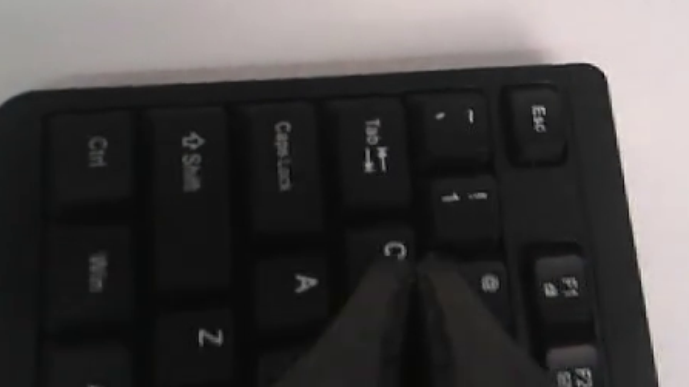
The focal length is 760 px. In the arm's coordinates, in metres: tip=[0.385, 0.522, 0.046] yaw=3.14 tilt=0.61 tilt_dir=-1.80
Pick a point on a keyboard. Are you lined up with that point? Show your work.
Keyboard: at (165, 239)
Going straight down, the gripper lands at: (366, 341)
Gap right in the image ≈ -0.044 m
Gap up in the image ≈ 0.020 m
Image right, in the arm's axes = (cos(yaw), sin(yaw)) = (cos(3.14), sin(3.14)) = (-1.000, 0.002)
Image up, in the arm's axes = (-sin(yaw), cos(yaw)) = (-0.002, -1.000)
Move = gap right × image right + gap up × image up = -0.044 × (-1.000, 0.002) + 0.020 × (-0.002, -1.000) = (0.044, -0.020) m
New position = tip + move = (0.385, 0.522) + (0.044, -0.020) = (0.429, 0.502) m
Distance to move = √(0.044² + (-0.020)²) = 0.048 m
Lined up (within 0.02 m)? 0.048 ≥ 0.02, so no
